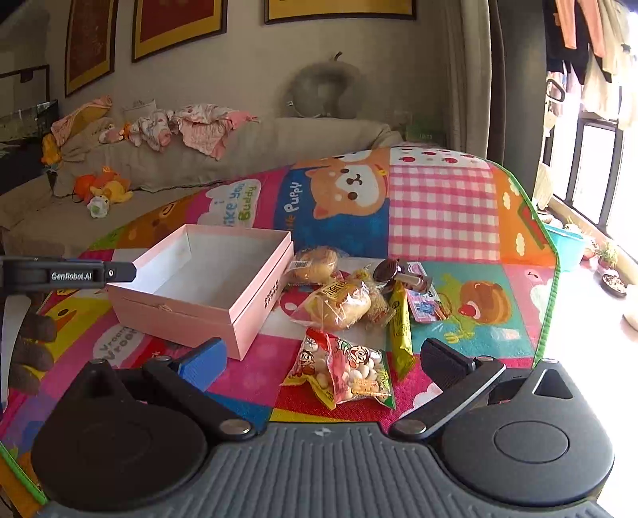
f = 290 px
[INFO] candy bag position in the image: <343, 371>
[INFO] Euclidean distance the spot at pixel <233, 228> to the yellow stick pack seen at <399, 331>: 0.30 metres
[INFO] deeper of the spot at pixel <282, 406> and the mat seen at <443, 199>: the mat seen at <443, 199>
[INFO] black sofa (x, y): not in this picture
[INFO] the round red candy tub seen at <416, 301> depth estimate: not in this picture
[INFO] beige sofa position in the image: <239, 152>
